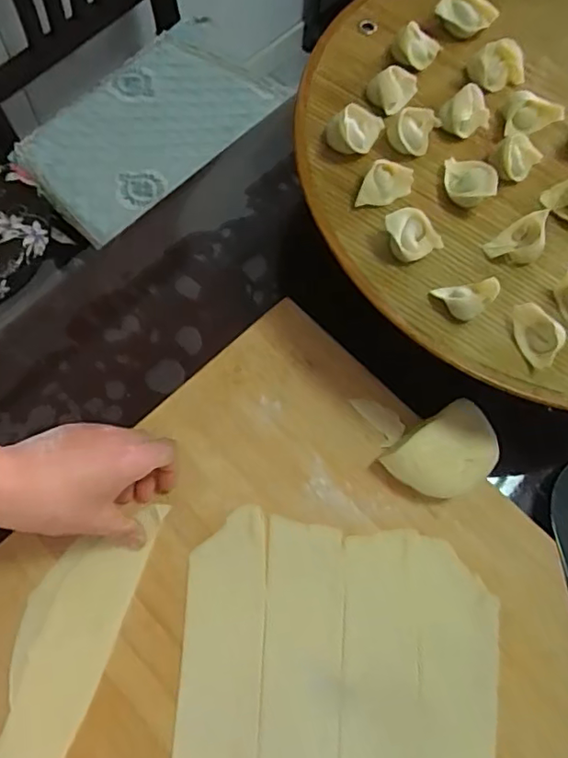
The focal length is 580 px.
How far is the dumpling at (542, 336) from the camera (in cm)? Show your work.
Edges: (536, 304), (536, 370)
True size ≈ 4.6 cm
Apparent size = 370 - 304 = 66 px
Depth = focal length * true size / apparent size = 580 * 4.6 / 66 = 40.4 cm
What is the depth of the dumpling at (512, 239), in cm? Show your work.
Edges: (487, 258), (549, 211)
True size ≈ 5.7 cm
Apparent size = sqrt((549 - 487)^2 + (258 - 211)^2) = 78 px
Depth = focal length * true size / apparent size = 580 * 5.7 / 78 = 42.4 cm
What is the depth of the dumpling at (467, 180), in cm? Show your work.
Edges: (443, 183), (498, 183)
True size ≈ 4.3 cm
Apparent size = 498 - 443 = 55 px
Depth = focal length * true size / apparent size = 580 * 4.3 / 55 = 45.3 cm
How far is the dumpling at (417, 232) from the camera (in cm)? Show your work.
Edges: (395, 210), (422, 259)
True size ≈ 4.1 cm
Apparent size = sqrt((422 - 395)^2 + (259 - 210)^2) = 56 px
Depth = focal length * true size / apparent size = 580 * 4.1 / 56 = 42.5 cm
